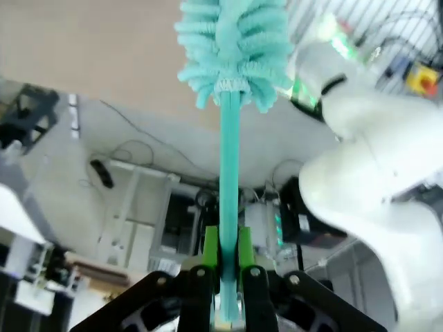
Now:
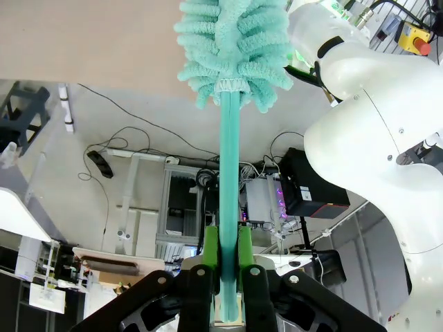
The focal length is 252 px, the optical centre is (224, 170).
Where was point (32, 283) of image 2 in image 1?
[21, 281]
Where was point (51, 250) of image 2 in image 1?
[44, 251]
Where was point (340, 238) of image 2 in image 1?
[335, 268]
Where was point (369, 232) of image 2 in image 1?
[364, 264]
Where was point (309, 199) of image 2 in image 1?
[307, 228]
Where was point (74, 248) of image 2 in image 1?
[67, 253]
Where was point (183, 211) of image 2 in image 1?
[180, 228]
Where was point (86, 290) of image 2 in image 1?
[75, 295]
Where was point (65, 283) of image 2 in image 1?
[55, 286]
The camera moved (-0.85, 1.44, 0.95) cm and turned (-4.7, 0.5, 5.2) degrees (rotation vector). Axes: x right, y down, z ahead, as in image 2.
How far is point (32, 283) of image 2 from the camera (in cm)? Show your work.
In image 1: (21, 281)
Lens distortion: too large to triangulate
Depth: about 329.8 cm
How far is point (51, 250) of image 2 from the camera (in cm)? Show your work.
In image 1: (44, 251)
Lens distortion: too large to triangulate
Depth: about 366.6 cm
